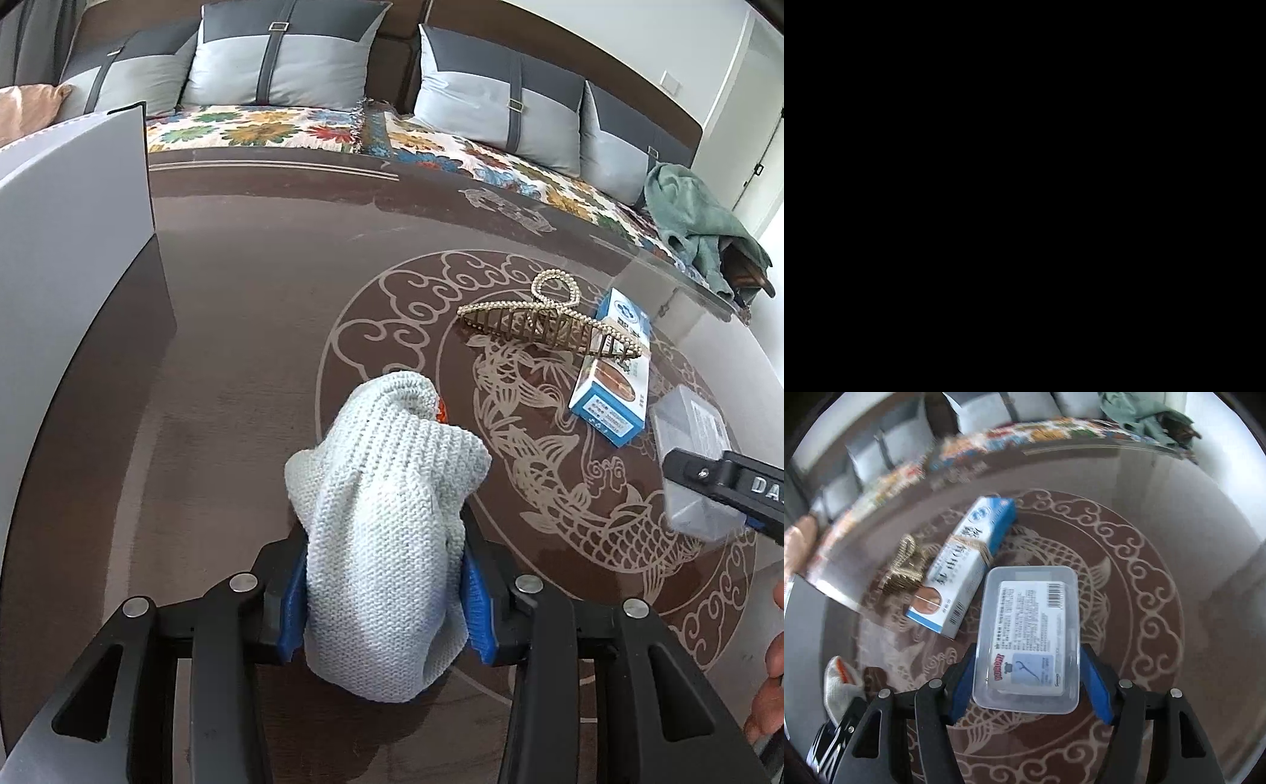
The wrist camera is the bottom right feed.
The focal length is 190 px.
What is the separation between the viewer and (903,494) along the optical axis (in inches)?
11.25

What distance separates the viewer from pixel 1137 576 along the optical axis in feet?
0.477

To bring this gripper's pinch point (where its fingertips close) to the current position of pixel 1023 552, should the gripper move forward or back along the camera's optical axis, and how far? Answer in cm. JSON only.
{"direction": "forward", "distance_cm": 4.0}

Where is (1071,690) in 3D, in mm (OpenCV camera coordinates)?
(22, 46, 85)

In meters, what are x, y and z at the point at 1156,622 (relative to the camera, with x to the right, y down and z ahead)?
(0.106, 0.020, 0.126)

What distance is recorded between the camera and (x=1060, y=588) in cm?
11.6

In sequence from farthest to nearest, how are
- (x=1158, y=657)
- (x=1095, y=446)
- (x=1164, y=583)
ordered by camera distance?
(x=1095, y=446) → (x=1164, y=583) → (x=1158, y=657)

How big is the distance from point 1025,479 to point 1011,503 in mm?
97

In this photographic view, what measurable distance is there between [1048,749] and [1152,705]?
0.270 feet

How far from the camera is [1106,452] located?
263mm

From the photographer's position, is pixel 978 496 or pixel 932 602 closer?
pixel 932 602

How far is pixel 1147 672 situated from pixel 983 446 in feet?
2.521

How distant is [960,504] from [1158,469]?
0.381 m

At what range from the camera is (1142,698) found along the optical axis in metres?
0.060

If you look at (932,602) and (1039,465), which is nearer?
(932,602)

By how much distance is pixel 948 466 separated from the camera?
0.996 ft

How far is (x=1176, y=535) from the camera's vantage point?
0.160 m

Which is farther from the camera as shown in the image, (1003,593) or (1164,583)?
(1164,583)

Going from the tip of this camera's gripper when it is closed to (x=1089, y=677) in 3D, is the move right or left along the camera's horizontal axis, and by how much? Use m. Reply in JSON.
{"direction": "right", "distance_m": 0.031}

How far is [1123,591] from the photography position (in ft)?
0.465

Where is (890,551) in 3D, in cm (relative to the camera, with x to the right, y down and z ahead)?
(-19.8, -6.9, 20.6)

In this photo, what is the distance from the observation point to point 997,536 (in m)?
0.161

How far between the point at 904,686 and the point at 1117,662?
0.595ft

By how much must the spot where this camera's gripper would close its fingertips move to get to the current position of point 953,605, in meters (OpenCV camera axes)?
(-0.056, -0.031, 0.000)

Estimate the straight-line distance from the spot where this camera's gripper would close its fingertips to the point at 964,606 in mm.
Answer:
62

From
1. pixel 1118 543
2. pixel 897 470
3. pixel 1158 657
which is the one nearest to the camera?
pixel 1158 657

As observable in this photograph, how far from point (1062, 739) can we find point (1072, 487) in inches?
10.59
